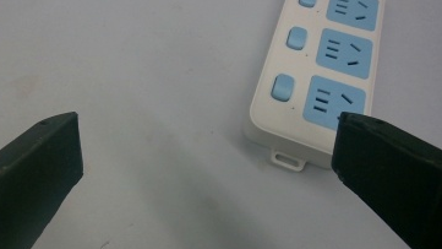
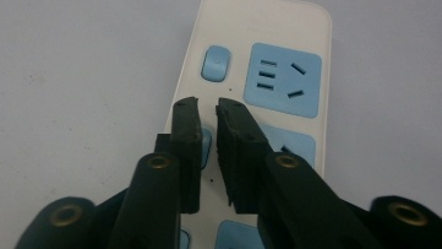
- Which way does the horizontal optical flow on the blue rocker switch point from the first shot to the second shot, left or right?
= left
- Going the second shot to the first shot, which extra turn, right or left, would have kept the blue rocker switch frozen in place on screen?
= right
